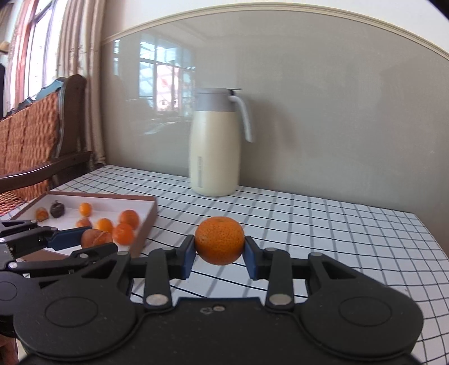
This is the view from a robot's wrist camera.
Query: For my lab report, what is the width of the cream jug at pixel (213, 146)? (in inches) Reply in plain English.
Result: Measured across, the cream jug at pixel (213, 146) comes to 5.2 inches.
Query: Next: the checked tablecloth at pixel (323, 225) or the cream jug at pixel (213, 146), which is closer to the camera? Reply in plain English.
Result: The checked tablecloth at pixel (323, 225) and the cream jug at pixel (213, 146) differ in depth, and the closer of them is the checked tablecloth.
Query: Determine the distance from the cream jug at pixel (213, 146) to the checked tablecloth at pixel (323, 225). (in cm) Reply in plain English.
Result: Between the cream jug at pixel (213, 146) and the checked tablecloth at pixel (323, 225), the distance is 31.6 centimeters.
